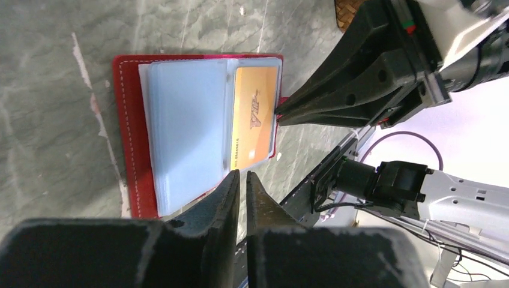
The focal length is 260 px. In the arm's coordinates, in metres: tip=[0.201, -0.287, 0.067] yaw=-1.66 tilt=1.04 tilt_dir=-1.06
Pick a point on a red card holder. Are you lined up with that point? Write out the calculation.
Red card holder: at (129, 120)
Spot straight below the gripper: (191, 156)
Gap right in the picture: about -0.034 m
Gap up in the picture: about 0.032 m
Picture right, in the arm's axes = (cos(yaw), sin(yaw)) = (cos(-1.66), sin(-1.66)) = (-0.089, -0.996)
Picture up, in the arm's axes = (-sin(yaw), cos(yaw)) = (0.996, -0.089)
Move = gap right * picture right + gap up * picture up = -0.034 * (-0.089, -0.996) + 0.032 * (0.996, -0.089) = (0.035, 0.031) m
Target = tip + move = (0.201, -0.287) + (0.035, 0.031) = (0.236, -0.256) m
Length of the move = sqrt(0.035^2 + 0.031^2) = 0.047 m
Lined up (within 0.02 m)? 0.047 >= 0.02, so no
